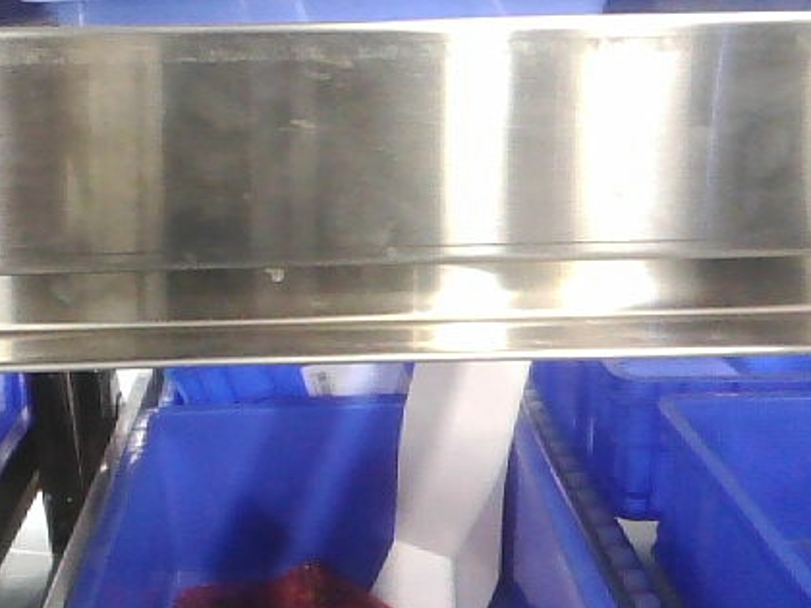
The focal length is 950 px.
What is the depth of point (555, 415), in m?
1.219
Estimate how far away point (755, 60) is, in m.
0.262
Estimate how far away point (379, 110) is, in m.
0.263
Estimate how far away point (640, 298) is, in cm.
31.2
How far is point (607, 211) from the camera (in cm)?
27.2
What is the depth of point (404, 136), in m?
0.264
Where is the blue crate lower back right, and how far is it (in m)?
(613, 404), 0.994 m
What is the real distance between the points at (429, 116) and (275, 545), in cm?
73.5
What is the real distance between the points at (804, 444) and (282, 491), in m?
0.500
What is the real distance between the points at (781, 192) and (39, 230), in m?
0.211
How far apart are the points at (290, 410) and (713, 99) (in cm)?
67.3
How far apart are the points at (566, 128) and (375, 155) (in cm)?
5.4
